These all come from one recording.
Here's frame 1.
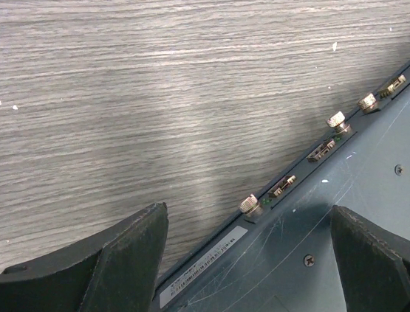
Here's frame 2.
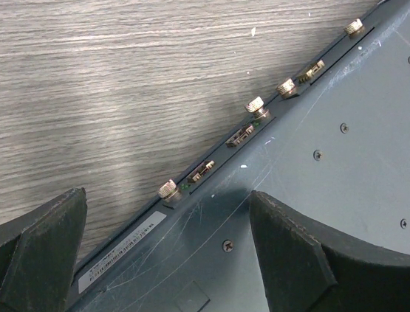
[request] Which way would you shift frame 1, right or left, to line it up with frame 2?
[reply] Left
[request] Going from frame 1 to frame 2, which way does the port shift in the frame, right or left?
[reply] Left
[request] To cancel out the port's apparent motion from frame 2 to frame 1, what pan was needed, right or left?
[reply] Right
